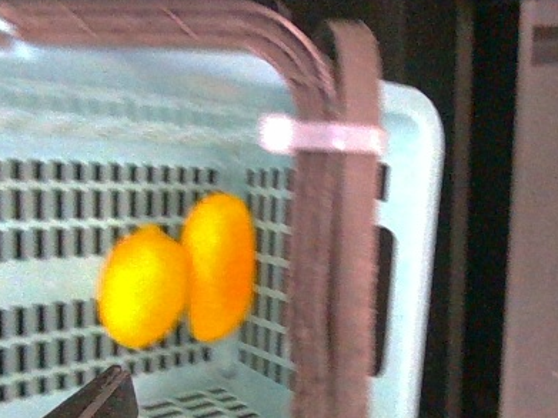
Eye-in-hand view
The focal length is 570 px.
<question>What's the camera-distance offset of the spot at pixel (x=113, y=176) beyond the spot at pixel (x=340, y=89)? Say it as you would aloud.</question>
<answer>twenty-four centimetres</answer>
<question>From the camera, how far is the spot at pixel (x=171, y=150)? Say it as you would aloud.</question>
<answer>forty-four centimetres</answer>
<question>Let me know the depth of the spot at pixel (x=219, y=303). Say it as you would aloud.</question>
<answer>forty-three centimetres</answer>
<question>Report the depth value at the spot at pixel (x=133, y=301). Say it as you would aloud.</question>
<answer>thirty-nine centimetres</answer>
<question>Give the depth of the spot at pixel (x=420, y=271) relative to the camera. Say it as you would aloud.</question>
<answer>thirty-six centimetres</answer>
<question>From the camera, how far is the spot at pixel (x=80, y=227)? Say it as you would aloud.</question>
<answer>forty-one centimetres</answer>
